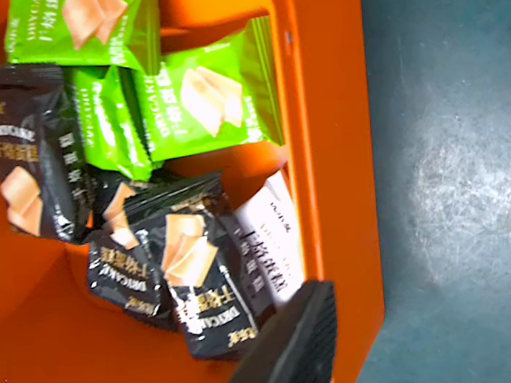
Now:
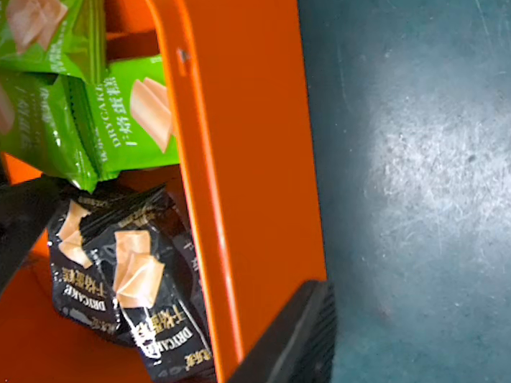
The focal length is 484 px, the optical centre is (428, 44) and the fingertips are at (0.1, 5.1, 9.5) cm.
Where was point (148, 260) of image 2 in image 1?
[200, 242]
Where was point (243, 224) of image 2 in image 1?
[324, 195]
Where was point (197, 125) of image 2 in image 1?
[297, 101]
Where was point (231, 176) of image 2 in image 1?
[317, 150]
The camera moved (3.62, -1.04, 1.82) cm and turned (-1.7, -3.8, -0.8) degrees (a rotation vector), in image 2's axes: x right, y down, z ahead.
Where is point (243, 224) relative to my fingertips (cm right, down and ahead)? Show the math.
In image 1: (324, 195)
Lens distortion: small
Corrected for the turn = (324, 195) rotated by (1.7, 3.8, 0.8) degrees = (356, 176)
Parallax in x = 356 − 243 = 113 px
Pixels from centre = 356 − 428 = -72 px
Depth = (focal length × move right − pixels from centre × move ahead) ÷ parallax = (484 × 3.62 − (-72) × 1.82) ÷ 113 = (1752.08 − (-131.04)) ÷ 113 = 1883.12 ÷ 113 = 16.7 cm
Right of the camera ≈ -6.4 cm
Down from the camera ≈ 5.8 cm
From the fingertips = (right, down, depth) − fingertips = (-6.4, 5.8, 16.7) − (0.1, 5.1, 9.5) = (-6.5, 0.7, 7.2) cm
Would the fingertips close on that exact spot? no
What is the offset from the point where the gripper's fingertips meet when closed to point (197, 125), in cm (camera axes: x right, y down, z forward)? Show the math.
In image 1: (297, 101)
Lens distortion: small
Corrected for the turn = (297, 101) rotated by (1.7, 3.8, 0.8) degrees = (331, 84)
Parallax in x = 331 − 197 = 134 px
Pixels from centre = 331 − 428 = -97 px
Depth = (focal length × move right − pixels from centre × move ahead) ÷ parallax = (484 × 3.62 − (-97) × 1.82) ÷ 134 = (1752.08 − (-176.54)) ÷ 134 = 1928.62 ÷ 134 = 14.4 cm
Right of the camera ≈ -6.9 cm
Down from the camera ≈ 2.2 cm
From the fingertips = (right, down, depth) − fingertips = (-6.9, 2.2, 14.4) − (0.1, 5.1, 9.5) = (-7.0, -2.9, 4.9) cm
Would the fingertips close on that exact spot? no
